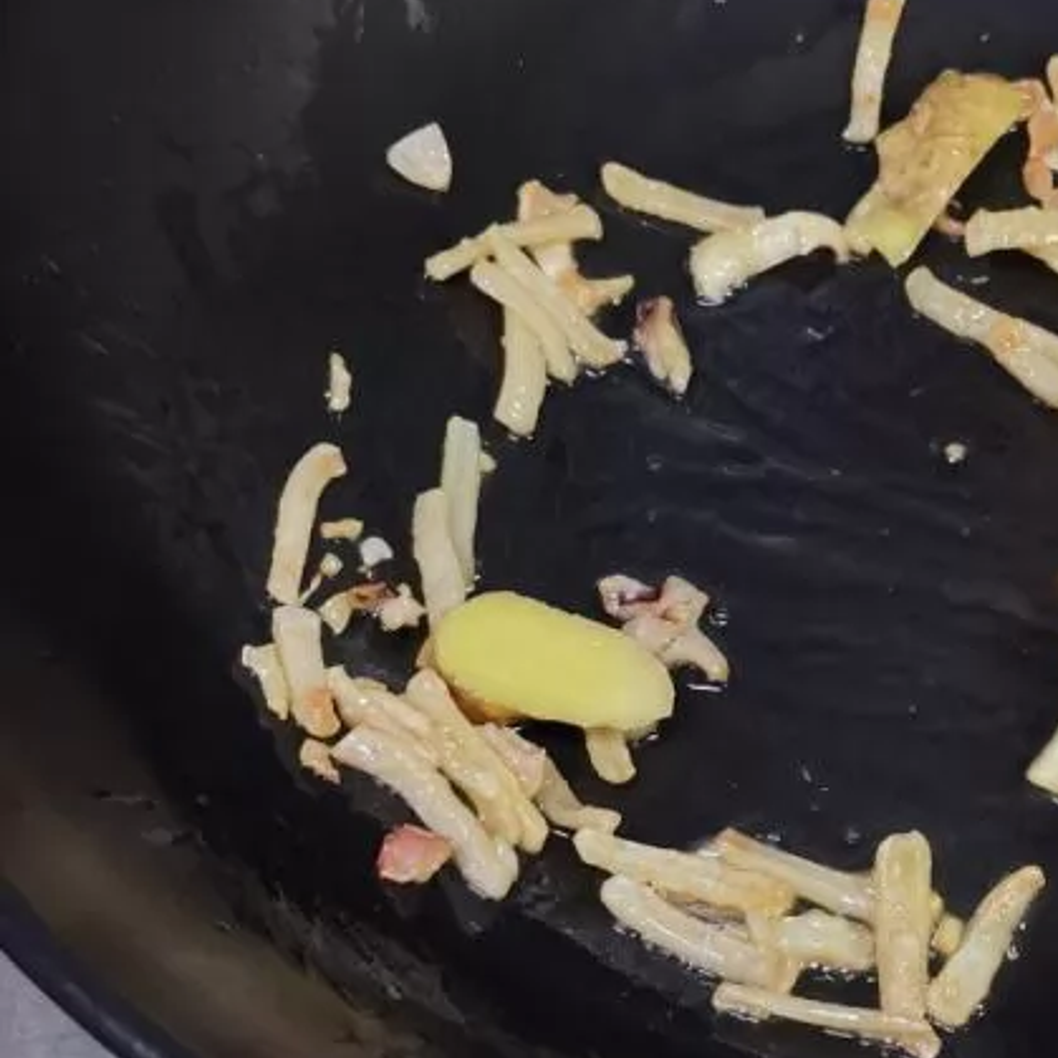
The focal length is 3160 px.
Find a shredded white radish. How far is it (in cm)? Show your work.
Position in the image: (832, 1021)
Edges: (715, 993), (940, 1044)
Size in the image = sqrt((940 - 715)^2 + (1044 - 993)^2) = 231 px
Actual size: about 4.3 cm
Distance from the camera = focal length * actual size / size in the image = 3160 * 4.3 / 231 = 58.8 cm
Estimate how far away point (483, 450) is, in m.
0.672
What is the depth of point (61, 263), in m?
0.619
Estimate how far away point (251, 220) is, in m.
0.664
